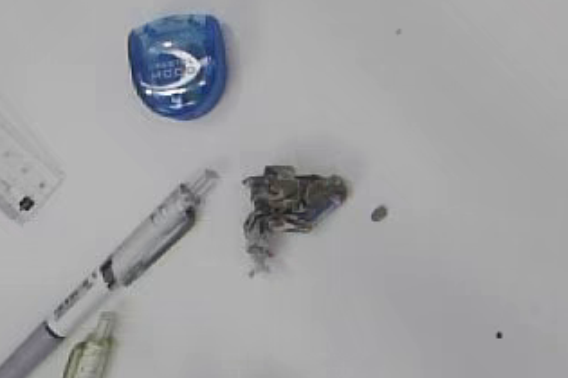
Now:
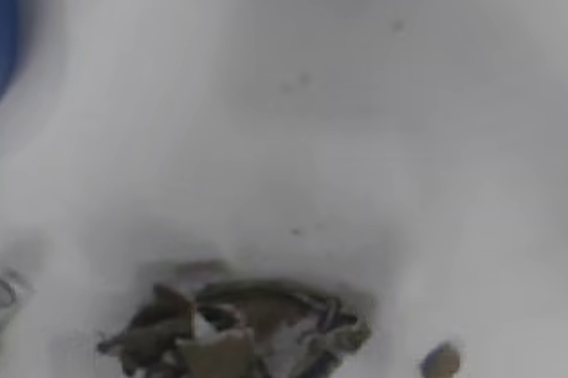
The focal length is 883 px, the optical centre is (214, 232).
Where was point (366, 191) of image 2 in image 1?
[345, 138]
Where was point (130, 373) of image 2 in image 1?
[253, 200]
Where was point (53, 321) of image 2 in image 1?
[227, 192]
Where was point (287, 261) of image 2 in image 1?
[316, 167]
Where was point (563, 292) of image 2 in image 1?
[424, 179]
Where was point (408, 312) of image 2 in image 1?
[364, 188]
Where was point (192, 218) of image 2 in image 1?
[281, 149]
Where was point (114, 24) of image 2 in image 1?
[257, 78]
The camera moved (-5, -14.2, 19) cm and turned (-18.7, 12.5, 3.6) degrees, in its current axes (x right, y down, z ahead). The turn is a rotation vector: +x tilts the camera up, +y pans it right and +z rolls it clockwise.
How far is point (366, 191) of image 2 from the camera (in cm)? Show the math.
In image 1: (345, 138)
Lens distortion: small
With the camera's turn undone = (345, 138) rotated by (18.7, -12.5, -3.6) degrees = (136, -177)
Parallax in y = -177 - 191 = -368 px
Pixels from centre = -177 - 232 = -409 px
Depth = (focal length × move down - pixels from centre × move ahead) / parallax = (883 × (-14.2) - (-409) × 19) / (-368) = (-12538.6 - (-7771)) / (-368) = -4767.6 / (-368) = 13.0 cm
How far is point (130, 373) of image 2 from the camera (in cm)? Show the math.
In image 1: (253, 200)
Lens distortion: small
With the camera's turn undone = (253, 200) rotated by (18.7, -12.5, -3.6) degrees = (41, -103)
Parallax in y = -103 - 373 = -476 px
Pixels from centre = -103 - 232 = -335 px
Depth = (focal length × move down - pixels from centre × move ahead) / parallax = (883 × (-14.2) - (-335) × 19) / (-476) = (-12538.6 - (-6365)) / (-476) = -6173.6 / (-476) = 13.0 cm
